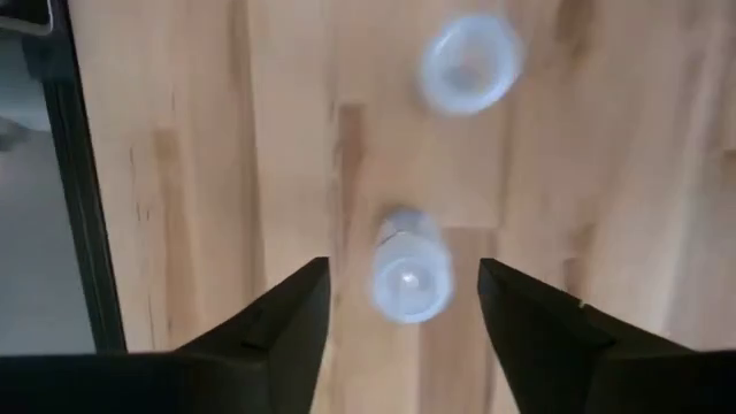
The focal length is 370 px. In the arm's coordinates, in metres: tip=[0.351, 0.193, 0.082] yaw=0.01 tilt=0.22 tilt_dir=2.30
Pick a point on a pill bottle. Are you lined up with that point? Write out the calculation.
Pill bottle: pixel (408, 276)
Spot straight below the gripper: (418, 210)
Error right in the image ≈ -0.001 m
Error up in the image ≈ -0.016 m
Image right, in the arm's axes = (cos(yaw), sin(yaw)) = (cos(0.01), sin(0.01)) = (1.000, 0.010)
Image up, in the arm's axes = (-sin(yaw), cos(yaw)) = (-0.010, 1.000)
Move = error right · image right + error up · image up = -0.001 · (1.000, 0.010) + (-0.016) · (-0.010, 1.000) = (-0.001, -0.016) m
New position = tip + move = (0.351, 0.193) + (-0.001, -0.016) = (0.350, 0.177) m
Length of the move = √((-0.001)² + (-0.016)²) = 0.016 m
Lined up (within 0.02 m)? 0.016 < 0.02, so yes
